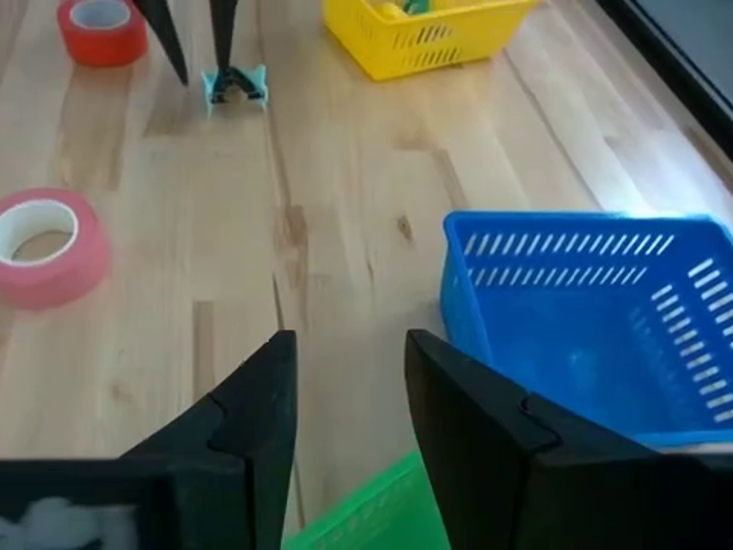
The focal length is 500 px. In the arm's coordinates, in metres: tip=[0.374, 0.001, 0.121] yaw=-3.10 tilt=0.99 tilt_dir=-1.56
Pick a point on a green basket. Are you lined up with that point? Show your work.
Green basket: at (387, 518)
Going straight down, the gripper lands at: (324, 495)
Error right in the picture ≈ 0.024 m
Error up in the picture ≈ -0.012 m
Picture right, in the arm's axes = (cos(yaw), sin(yaw)) = (cos(-3.10), sin(-3.10)) = (-0.999, -0.042)
Picture up, in the arm's axes = (-sin(yaw), cos(yaw)) = (0.042, -0.999)
Move = error right * picture right + error up * picture up = 0.024 * (-0.999, -0.042) + (-0.012) * (0.042, -0.999) = (-0.024, 0.011) m
Target = tip + move = (0.374, 0.001) + (-0.024, 0.011) = (0.350, 0.012) m
Length of the move = sqrt((-0.024)^2 + 0.011^2) = 0.026 m
Lined up (within 0.02 m)? 0.026 >= 0.02, so no
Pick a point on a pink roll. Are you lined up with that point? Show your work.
Pink roll: at (40, 283)
Going straight down, the gripper lands at: (324, 495)
Error right in the picture ≈ -0.138 m
Error up in the picture ≈ 0.087 m
Picture right, in the arm's axes = (cos(yaw), sin(yaw)) = (cos(-3.10), sin(-3.10)) = (-0.999, -0.042)
Picture up, in the arm's axes = (-sin(yaw), cos(yaw)) = (0.042, -0.999)
Move = error right * picture right + error up * picture up = -0.138 * (-0.999, -0.042) + 0.087 * (0.042, -0.999) = (0.142, -0.081) m
Target = tip + move = (0.374, 0.001) + (0.142, -0.081) = (0.516, -0.080) m
Length of the move = sqrt(0.142^2 + (-0.081)^2) = 0.163 m
Lined up (within 0.02 m)? 0.163 >= 0.02, so no
